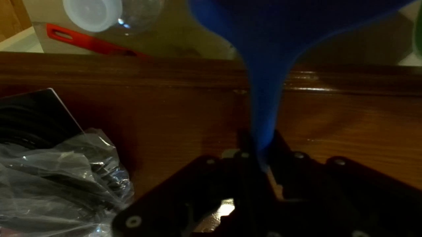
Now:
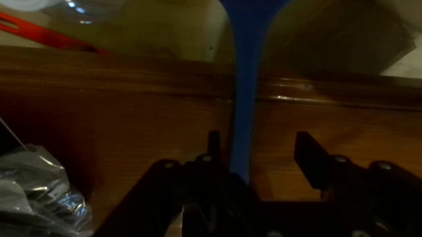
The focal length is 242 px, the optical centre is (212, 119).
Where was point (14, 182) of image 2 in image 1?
[83, 156]
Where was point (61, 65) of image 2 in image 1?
[111, 67]
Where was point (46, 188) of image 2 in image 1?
[102, 163]
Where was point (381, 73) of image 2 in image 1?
[399, 63]
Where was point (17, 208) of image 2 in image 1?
[84, 176]
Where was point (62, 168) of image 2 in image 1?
[114, 147]
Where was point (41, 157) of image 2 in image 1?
[100, 138]
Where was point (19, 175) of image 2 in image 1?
[85, 152]
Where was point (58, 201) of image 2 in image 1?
[110, 174]
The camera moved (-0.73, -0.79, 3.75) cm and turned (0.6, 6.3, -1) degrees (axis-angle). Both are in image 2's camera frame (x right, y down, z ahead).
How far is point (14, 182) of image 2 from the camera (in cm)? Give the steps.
Same point in image 1: (83, 156)
Lens distortion: small
With the camera's turn undone = (83, 156) rotated by (-0.6, -6.3, 1) degrees = (46, 159)
Shift in x = 46 - 14 = 32 px
Pixels from centre = 46 - 212 = -166 px
Depth = (focal length * move right - pixels from centre * move ahead) / shift = (242 * (-0.73) - (-166) * 3.75) / 32 = (-176.66 - (-622.5)) / 32 = 445.84 / 32 = 13.9 cm
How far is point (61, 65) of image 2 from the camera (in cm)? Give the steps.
Same point in image 1: (111, 67)
Lens distortion: small
With the camera's turn undone = (111, 67) rotated by (-0.6, -6.3, 1) degrees = (79, 65)
Shift in x = 79 - 61 = 18 px
Pixels from centre = 79 - 212 = -133 px
Depth = (focal length * move right - pixels from centre * move ahead) / shift = (242 * (-0.73) - (-133) * 3.75) / 18 = (-176.66 - (-498.75)) / 18 = 322.09 / 18 = 17.9 cm
